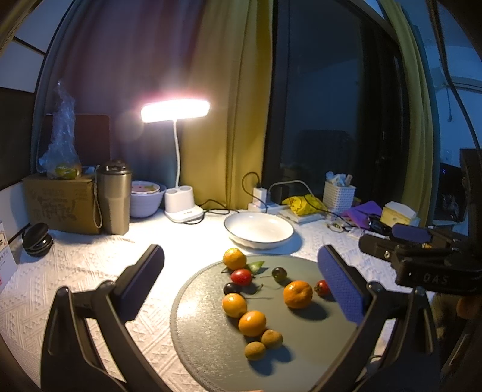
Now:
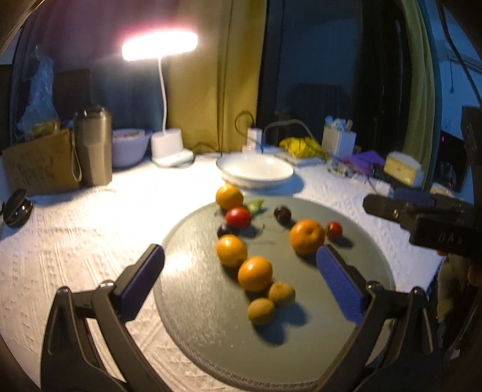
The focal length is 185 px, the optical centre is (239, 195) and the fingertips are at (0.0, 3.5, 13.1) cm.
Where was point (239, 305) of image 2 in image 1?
[239, 345]
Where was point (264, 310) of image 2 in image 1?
[257, 350]
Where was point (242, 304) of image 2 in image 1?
[241, 345]
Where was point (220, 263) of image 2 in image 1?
[225, 314]
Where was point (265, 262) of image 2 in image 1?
[261, 314]
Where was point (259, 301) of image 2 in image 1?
[254, 343]
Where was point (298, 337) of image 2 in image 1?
[283, 370]
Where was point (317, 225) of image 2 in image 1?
[307, 285]
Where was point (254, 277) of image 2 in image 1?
[251, 325]
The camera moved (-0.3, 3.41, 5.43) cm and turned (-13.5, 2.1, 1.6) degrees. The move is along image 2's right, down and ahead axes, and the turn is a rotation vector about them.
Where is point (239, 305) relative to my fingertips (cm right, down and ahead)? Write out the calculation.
Match in image 1: (239, 345)
Lens distortion: too large to triangulate
Estimated depth ≈ 15.4 cm
Right of the camera ≈ 0.0 cm
Down from the camera ≈ 10.5 cm
From the fingertips = (right, down, depth) − fingertips = (0.0, 10.5, 15.4) − (0.0, 3.5, 13.1) = (0.0, 7.0, 2.3) cm
Is that point where the fingertips would close? no
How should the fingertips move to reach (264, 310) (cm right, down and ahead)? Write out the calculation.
Match in image 1: (257, 350)
Lens distortion: too large to triangulate
Estimated depth ≈ 13.3 cm
Right of the camera ≈ 2.1 cm
Down from the camera ≈ 9.8 cm
From the fingertips = (right, down, depth) − fingertips = (2.1, 9.8, 13.3) − (0.0, 3.5, 13.1) = (2.1, 6.3, 0.2) cm
Is that point where the fingertips would close? no
